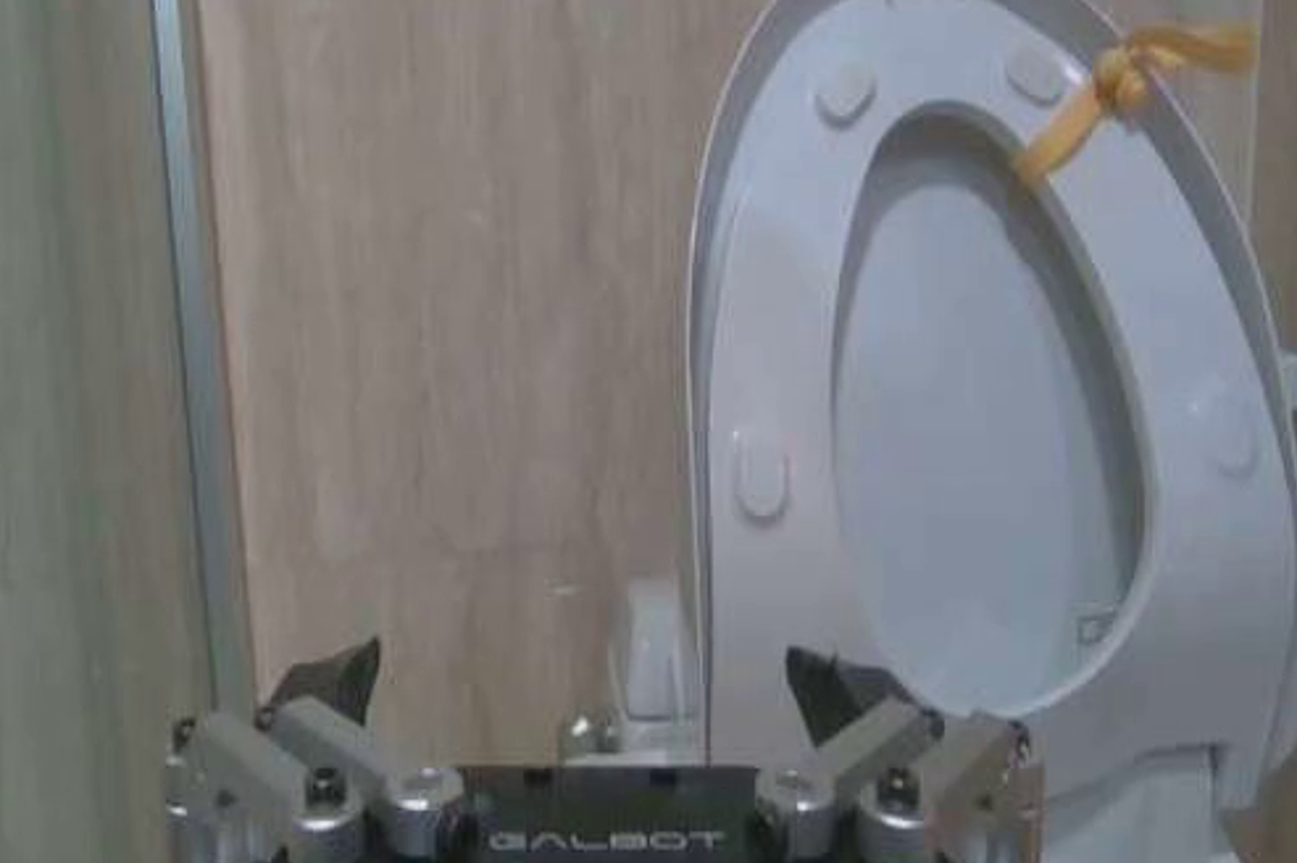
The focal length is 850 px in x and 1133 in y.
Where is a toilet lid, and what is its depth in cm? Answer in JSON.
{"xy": [993, 430], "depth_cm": 59.8}
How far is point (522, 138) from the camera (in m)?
0.84
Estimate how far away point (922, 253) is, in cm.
59.6
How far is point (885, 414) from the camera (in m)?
0.60
